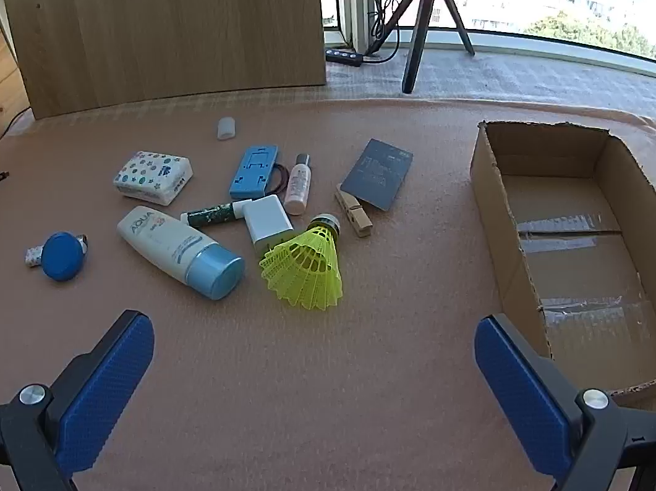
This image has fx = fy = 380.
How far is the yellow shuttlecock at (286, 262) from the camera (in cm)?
27.8
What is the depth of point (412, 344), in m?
0.256
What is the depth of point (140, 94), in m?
0.544
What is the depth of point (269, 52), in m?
0.496
